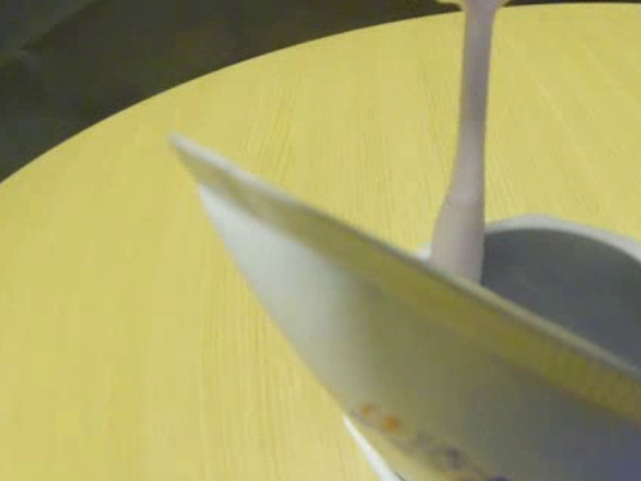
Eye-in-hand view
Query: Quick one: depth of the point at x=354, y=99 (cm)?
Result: Its depth is about 41.3 centimetres.
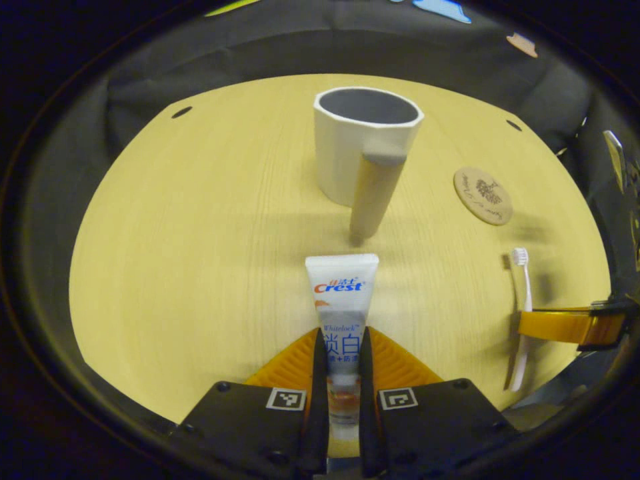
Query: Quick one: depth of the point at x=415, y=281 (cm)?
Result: Its depth is about 18.0 centimetres.
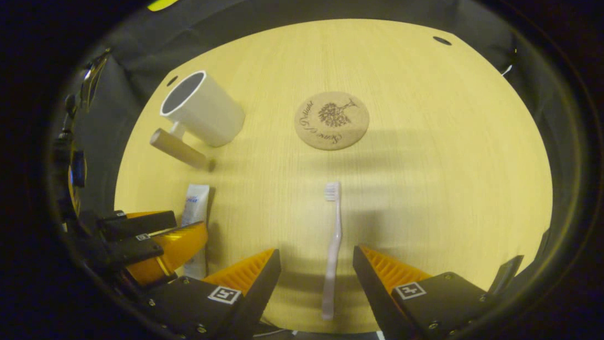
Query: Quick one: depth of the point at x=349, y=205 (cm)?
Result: Its depth is about 16.1 centimetres.
